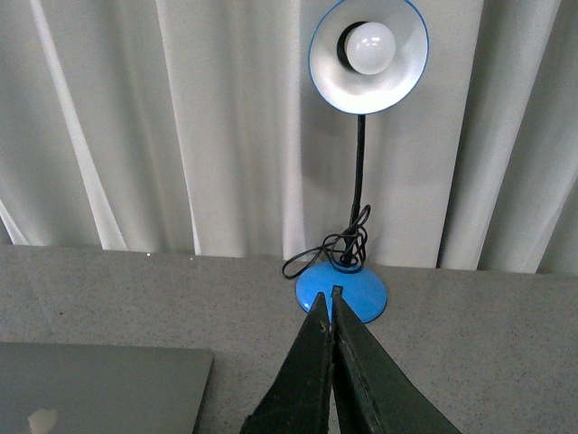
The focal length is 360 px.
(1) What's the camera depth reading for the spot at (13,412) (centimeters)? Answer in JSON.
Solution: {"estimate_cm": 36.9}
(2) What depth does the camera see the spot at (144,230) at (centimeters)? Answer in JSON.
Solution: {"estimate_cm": 62.8}
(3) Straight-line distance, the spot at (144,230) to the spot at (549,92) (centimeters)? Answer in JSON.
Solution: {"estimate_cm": 64.8}
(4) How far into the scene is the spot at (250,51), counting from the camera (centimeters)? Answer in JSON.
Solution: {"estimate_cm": 49.4}
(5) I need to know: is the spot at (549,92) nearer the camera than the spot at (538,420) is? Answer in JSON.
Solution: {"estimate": false}
